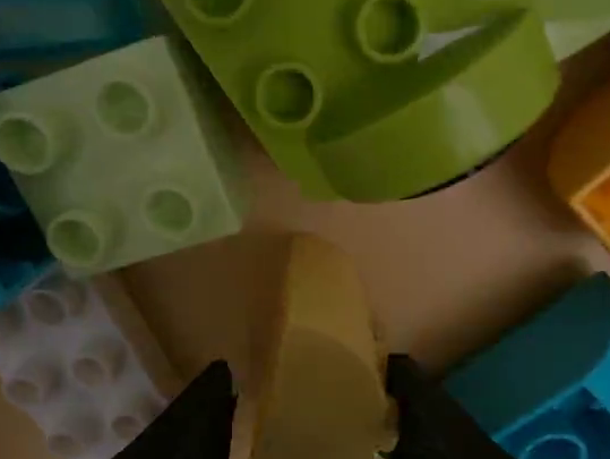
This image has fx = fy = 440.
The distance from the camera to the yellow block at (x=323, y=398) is 7.1 centimetres.
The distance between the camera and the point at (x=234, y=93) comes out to 6.4 centimetres.
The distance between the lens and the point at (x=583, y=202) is 6.9 centimetres.
